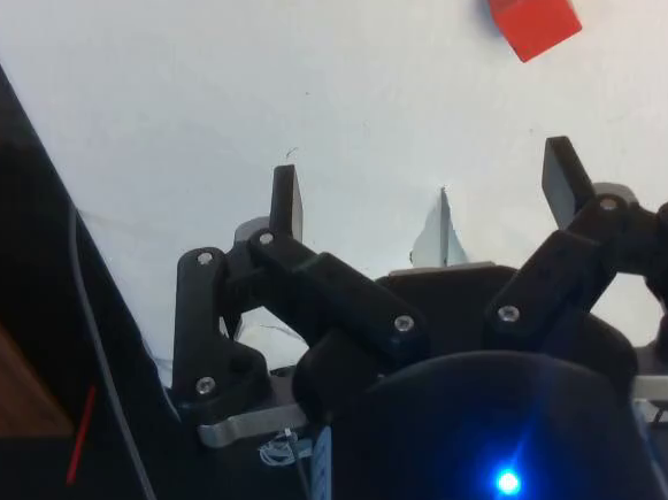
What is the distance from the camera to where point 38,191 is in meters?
1.495

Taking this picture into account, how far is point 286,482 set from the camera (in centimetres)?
110.3

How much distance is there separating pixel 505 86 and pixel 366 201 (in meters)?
0.179

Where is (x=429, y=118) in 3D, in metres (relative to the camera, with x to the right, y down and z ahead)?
(0.086, -0.119, 0.635)

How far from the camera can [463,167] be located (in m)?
0.676

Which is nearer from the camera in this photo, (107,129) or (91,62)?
(91,62)

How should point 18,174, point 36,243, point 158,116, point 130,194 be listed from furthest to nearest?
point 18,174 → point 36,243 → point 130,194 → point 158,116

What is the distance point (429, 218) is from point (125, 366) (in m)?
0.715

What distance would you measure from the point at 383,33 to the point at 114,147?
0.276 m

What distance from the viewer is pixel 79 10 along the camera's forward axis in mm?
565

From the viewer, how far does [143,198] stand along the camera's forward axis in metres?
0.714

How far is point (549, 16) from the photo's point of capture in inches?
19.95

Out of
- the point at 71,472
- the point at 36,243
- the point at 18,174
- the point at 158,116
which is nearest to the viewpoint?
the point at 158,116

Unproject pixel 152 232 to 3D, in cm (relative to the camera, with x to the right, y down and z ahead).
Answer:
(-19.5, -1.8, 75.1)

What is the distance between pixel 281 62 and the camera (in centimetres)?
59.4

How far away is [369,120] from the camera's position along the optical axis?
2.090 ft

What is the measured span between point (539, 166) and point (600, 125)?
6.4cm

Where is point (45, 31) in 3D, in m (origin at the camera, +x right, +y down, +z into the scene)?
(-0.235, -0.178, 0.579)

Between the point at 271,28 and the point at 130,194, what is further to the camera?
the point at 130,194

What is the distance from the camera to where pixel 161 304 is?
0.842 m

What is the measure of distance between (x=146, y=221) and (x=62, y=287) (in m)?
0.699

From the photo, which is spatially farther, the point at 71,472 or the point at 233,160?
the point at 71,472

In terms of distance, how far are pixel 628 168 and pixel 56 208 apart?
117.0 centimetres
